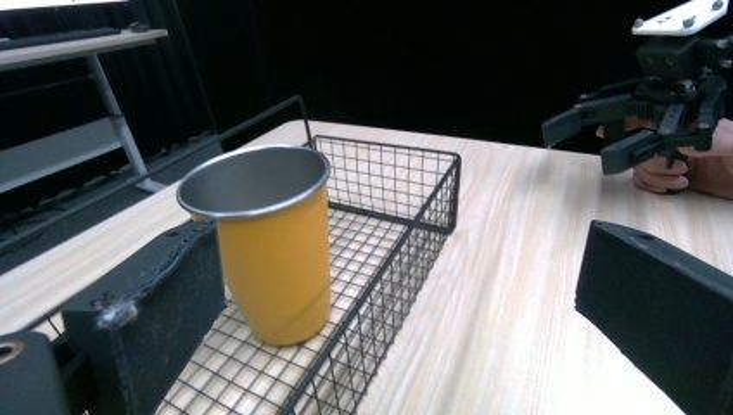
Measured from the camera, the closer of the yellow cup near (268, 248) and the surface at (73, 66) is the yellow cup near (268, 248).
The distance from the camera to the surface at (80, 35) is 138 cm.
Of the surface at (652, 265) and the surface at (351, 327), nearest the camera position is the surface at (652, 265).
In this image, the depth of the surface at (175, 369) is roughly 7 cm.
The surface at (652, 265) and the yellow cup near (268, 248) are 16 cm apart.
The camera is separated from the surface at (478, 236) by 34 cm.
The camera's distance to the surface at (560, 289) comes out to 28 cm.
